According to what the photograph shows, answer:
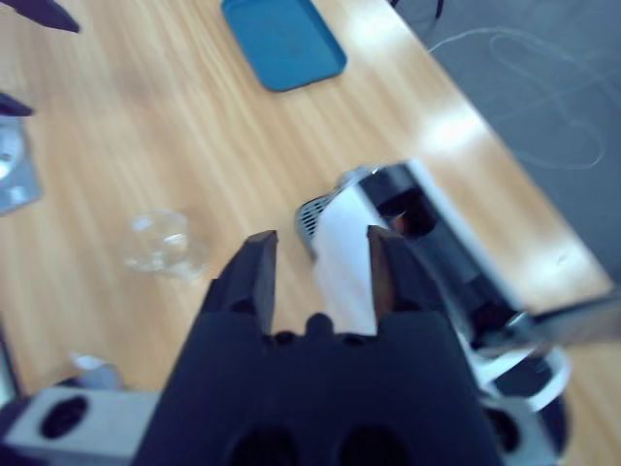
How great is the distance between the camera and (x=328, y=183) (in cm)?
45.8

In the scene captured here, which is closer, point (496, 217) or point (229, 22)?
point (496, 217)

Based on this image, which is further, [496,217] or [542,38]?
[542,38]

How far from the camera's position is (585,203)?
144.5 centimetres

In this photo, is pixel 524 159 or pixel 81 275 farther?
pixel 524 159

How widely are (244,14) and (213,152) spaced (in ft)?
1.007

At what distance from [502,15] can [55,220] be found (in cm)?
257.8

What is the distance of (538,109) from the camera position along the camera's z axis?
160.4cm

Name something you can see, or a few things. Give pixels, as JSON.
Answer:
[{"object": "machine", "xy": [408, 243]}]

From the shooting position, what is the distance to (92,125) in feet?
1.453

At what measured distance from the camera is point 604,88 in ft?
5.693

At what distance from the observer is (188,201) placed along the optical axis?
0.424 meters

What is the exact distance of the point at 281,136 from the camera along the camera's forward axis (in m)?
0.474

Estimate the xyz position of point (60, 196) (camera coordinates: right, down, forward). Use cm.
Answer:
(-36.9, -7.2, 40.6)

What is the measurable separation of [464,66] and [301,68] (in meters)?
1.585

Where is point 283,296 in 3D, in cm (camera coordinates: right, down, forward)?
(-4.8, 6.9, 39.8)

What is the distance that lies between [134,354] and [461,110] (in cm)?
65.3

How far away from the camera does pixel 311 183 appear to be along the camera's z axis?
455mm
